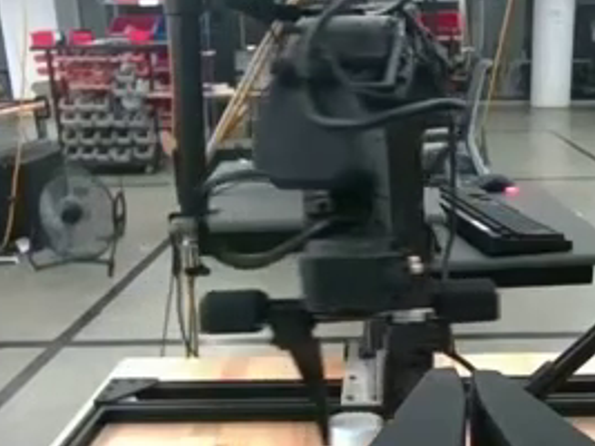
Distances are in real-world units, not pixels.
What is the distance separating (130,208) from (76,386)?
7.322 feet

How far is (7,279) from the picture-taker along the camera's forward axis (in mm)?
3632

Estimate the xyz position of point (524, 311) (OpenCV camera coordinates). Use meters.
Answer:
(0.917, 0.353, 2.804)

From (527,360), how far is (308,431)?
0.287 metres

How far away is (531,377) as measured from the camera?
0.812 metres

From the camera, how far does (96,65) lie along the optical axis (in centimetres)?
494.1

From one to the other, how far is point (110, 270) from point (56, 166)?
0.667m

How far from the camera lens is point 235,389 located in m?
0.899

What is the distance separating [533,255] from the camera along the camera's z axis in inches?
46.97

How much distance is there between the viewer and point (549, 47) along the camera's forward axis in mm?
4609

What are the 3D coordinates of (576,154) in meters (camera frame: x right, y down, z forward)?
(1.770, -0.437, 4.428)

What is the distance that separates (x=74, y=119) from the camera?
198.19 inches

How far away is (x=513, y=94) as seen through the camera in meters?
5.114

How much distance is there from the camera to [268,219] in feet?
3.917

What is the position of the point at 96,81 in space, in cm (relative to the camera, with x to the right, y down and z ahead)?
(-127.2, -90.6, 496.9)

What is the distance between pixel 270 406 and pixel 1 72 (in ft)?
15.983

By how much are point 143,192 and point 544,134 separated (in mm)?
2746

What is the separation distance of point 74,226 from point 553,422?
3939 mm
